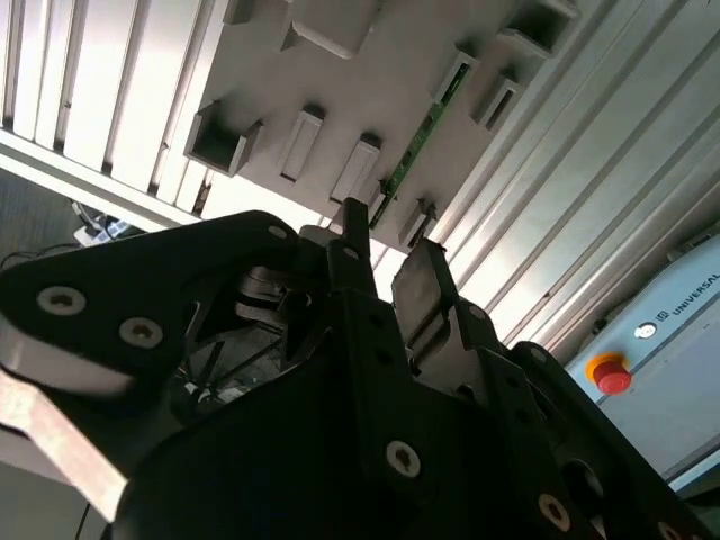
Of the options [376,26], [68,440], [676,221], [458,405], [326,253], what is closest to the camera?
[68,440]

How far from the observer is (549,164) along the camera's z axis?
350 mm

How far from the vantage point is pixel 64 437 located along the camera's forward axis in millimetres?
64

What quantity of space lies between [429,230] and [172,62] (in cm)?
23.0

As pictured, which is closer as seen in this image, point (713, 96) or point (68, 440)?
point (68, 440)

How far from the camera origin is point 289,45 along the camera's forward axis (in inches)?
11.77

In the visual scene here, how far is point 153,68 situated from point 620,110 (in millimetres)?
347

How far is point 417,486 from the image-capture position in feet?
0.21

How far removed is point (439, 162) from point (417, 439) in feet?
0.99

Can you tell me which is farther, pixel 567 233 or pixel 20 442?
pixel 567 233

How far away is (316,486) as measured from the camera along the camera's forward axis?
64 millimetres

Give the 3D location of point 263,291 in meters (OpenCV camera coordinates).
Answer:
(-0.023, 0.006, 0.109)

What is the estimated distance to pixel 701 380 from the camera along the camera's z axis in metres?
0.42

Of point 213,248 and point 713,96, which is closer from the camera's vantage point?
point 213,248

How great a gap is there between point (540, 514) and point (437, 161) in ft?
1.00

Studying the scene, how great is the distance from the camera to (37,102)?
1.134ft

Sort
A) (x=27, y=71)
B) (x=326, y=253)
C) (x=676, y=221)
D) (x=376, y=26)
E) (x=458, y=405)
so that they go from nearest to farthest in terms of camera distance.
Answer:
(x=458, y=405)
(x=326, y=253)
(x=376, y=26)
(x=27, y=71)
(x=676, y=221)

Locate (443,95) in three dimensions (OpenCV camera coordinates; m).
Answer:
(0.059, -0.118, 0.305)

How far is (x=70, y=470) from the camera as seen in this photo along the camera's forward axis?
0.218ft

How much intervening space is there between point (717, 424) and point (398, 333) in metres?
0.52

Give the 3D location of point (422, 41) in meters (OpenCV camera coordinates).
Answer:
(0.044, -0.155, 0.304)

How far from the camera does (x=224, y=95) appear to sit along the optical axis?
0.33 m

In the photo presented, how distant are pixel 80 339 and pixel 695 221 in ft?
1.46
